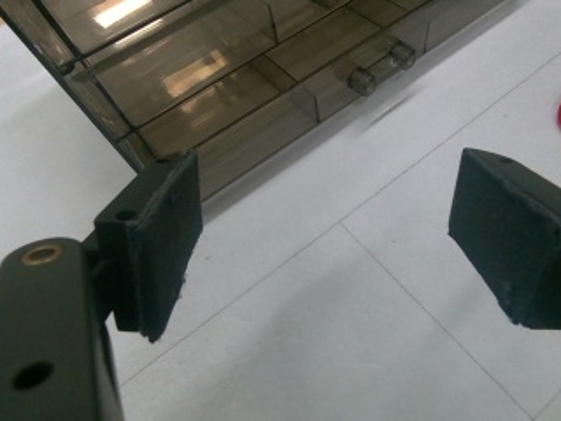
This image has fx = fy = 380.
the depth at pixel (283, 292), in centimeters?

14.9

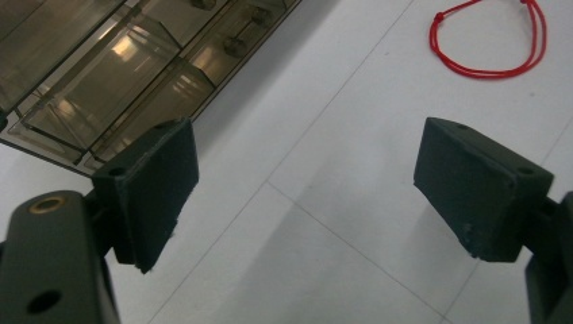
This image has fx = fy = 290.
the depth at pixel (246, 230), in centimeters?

14.1

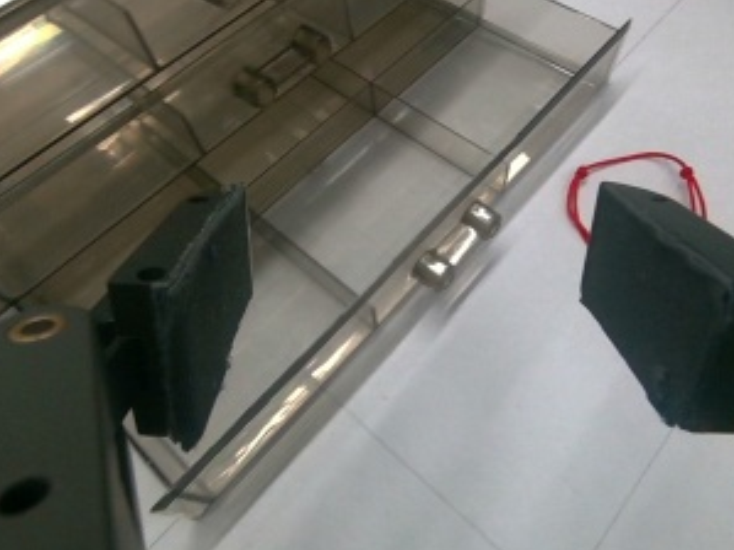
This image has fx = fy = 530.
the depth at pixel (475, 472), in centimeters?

15.4

